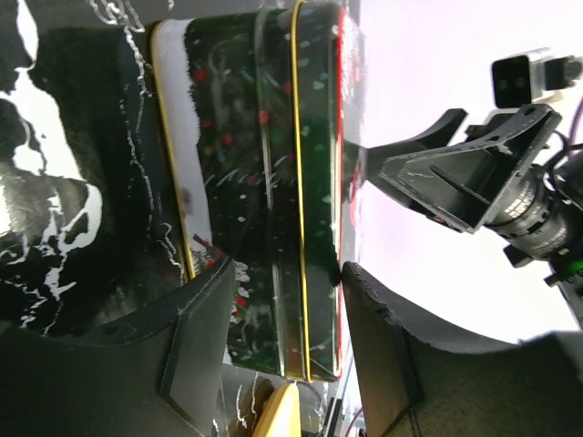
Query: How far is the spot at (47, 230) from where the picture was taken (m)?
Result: 0.100 metres
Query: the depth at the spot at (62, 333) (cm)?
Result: 10.7 centimetres
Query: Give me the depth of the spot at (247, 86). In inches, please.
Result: 4.8 inches
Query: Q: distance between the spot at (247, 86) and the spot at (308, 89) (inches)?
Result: 0.9 inches
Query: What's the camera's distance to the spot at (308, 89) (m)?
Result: 0.115 metres
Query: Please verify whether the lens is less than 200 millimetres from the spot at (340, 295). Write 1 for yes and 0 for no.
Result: 1
